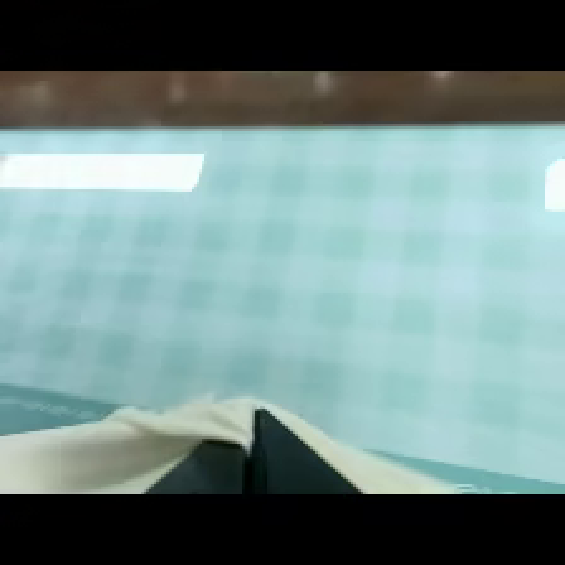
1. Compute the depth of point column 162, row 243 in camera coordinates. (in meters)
Depth: 0.679 meters.
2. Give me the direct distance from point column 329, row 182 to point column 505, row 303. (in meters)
Approximately 0.226 meters.
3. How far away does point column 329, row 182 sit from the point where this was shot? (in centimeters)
Its depth is about 64.4 centimeters.
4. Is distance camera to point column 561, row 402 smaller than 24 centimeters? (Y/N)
N
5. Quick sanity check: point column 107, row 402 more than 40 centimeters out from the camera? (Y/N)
Y
